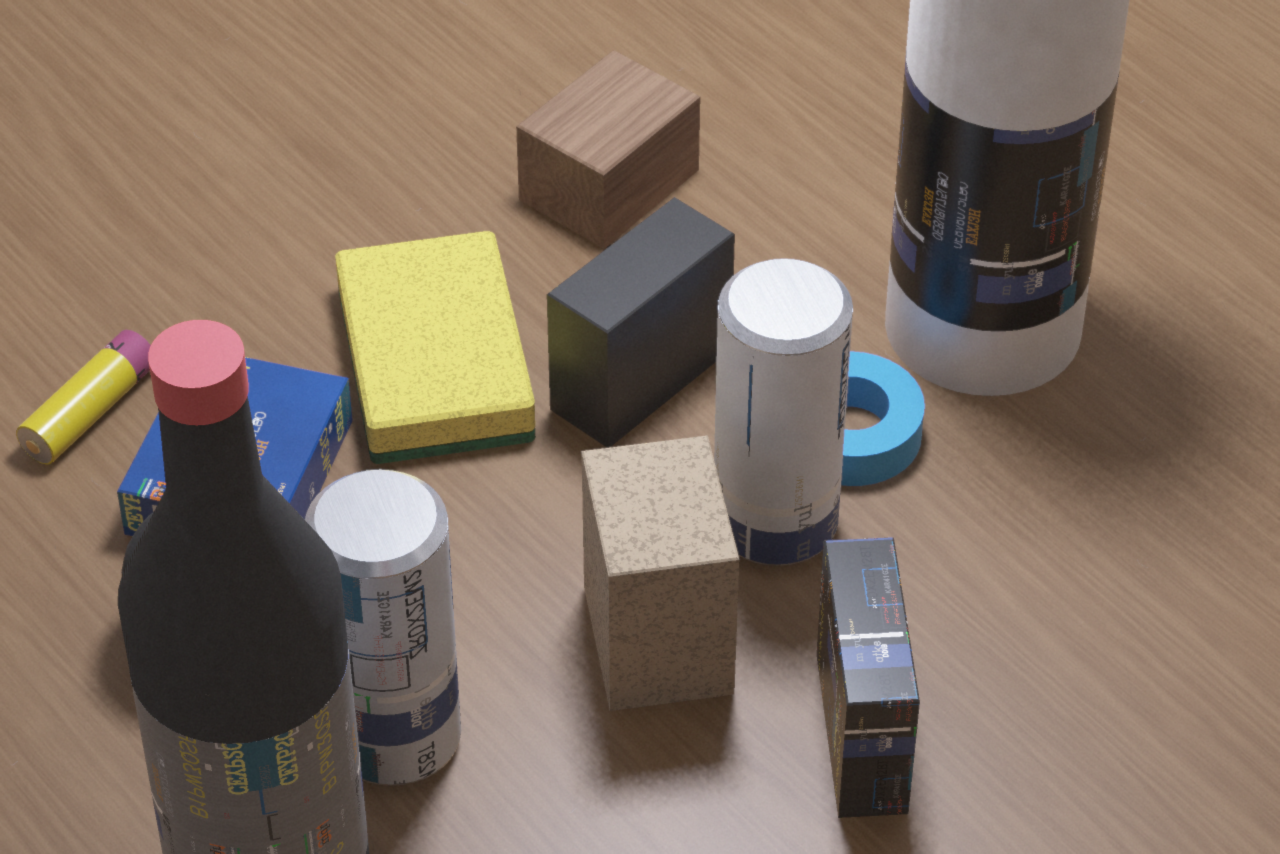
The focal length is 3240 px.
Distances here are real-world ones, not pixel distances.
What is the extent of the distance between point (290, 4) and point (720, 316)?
425 mm

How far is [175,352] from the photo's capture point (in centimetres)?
101.8

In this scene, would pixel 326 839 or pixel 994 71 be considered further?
pixel 994 71

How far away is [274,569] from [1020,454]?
43.7 cm

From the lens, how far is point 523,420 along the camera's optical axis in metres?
1.39

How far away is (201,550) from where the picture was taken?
1.06m

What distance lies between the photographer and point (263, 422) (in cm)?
137.1

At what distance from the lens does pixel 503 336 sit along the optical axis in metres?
1.41

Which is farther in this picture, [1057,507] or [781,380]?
[1057,507]

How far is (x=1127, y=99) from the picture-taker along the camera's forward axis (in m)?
1.56

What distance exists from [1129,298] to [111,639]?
18.93 inches

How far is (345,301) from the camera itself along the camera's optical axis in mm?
1428

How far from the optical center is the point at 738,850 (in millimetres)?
1255

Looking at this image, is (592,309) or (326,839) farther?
(592,309)

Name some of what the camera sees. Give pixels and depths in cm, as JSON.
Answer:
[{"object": "can", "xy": [782, 407], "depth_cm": 127.9}]

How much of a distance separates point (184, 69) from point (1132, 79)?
459mm

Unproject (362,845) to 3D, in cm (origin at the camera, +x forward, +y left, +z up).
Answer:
(119.6, 10.2, -15.5)

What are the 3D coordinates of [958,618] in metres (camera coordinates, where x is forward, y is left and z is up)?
(1.335, -0.131, -0.079)
